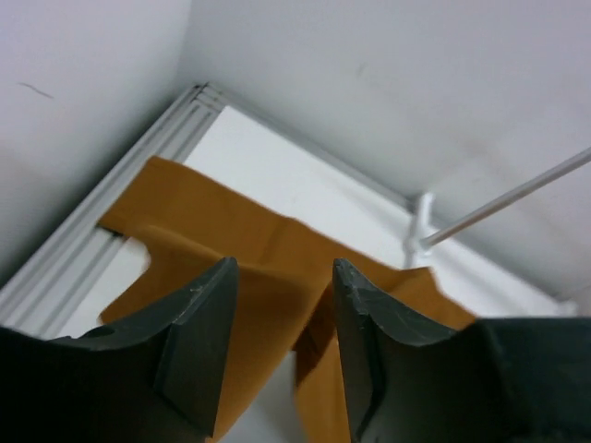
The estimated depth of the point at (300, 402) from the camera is 54.7 centimetres.
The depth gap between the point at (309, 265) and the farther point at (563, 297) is 31.8 centimetres.
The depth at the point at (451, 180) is 88.9 centimetres.
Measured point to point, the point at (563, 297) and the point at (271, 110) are 96.1 centimetres apart.
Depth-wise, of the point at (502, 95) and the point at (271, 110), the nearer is the point at (502, 95).
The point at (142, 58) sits 65.5 centimetres from the camera.
